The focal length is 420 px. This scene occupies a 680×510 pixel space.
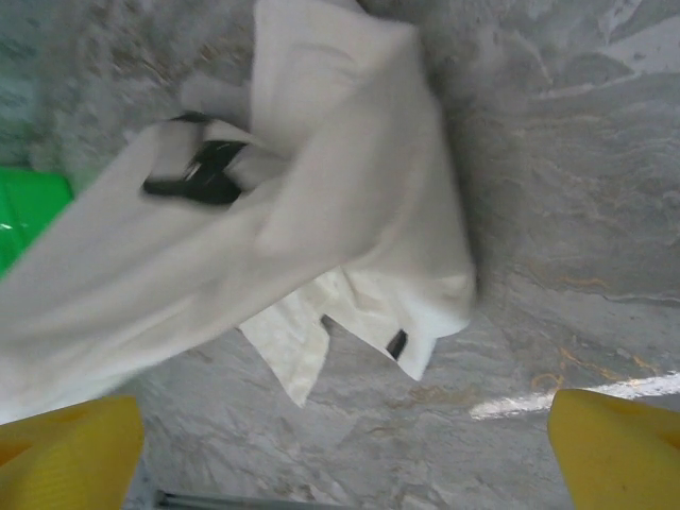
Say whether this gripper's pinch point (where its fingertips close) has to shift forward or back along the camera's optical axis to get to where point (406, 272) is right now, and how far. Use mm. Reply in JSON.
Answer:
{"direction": "forward", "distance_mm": 103}

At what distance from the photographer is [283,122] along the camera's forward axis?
0.998ft

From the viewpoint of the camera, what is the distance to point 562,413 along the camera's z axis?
89 mm

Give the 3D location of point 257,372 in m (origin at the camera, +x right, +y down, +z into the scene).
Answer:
(-0.083, 0.116, 0.411)

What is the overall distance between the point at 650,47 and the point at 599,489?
0.17m

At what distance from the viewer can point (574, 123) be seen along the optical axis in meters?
0.18

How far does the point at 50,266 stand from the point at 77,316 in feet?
0.18

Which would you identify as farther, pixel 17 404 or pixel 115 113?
pixel 115 113

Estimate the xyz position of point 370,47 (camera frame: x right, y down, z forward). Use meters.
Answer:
(0.016, -0.117, 0.233)

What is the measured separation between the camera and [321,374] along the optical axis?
0.34m

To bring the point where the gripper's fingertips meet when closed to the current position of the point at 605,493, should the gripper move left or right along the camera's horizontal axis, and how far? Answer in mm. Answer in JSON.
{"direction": "right", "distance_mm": 48}

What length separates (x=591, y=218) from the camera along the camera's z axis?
18.6 centimetres

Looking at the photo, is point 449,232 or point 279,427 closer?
point 449,232

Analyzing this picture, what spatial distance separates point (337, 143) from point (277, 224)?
4.3cm

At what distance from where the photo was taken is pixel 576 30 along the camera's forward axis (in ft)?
0.57

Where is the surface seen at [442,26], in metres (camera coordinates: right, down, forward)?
(0.052, -0.118, 0.211)

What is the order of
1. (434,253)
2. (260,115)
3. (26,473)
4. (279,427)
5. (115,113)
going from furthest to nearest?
(115,113)
(279,427)
(260,115)
(434,253)
(26,473)

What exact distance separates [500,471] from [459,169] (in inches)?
7.13

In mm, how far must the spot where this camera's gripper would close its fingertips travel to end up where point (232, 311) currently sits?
103

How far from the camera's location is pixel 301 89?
28.5 cm

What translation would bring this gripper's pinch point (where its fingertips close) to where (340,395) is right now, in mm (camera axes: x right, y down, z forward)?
(-2, 77, 239)

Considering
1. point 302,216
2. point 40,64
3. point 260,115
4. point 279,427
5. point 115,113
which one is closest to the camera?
point 302,216

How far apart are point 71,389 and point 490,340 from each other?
0.22m

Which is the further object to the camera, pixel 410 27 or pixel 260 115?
pixel 260 115

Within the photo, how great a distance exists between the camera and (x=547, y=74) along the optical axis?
18.5 cm

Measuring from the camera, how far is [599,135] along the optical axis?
0.18 m

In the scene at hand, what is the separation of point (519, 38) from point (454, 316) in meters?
0.14
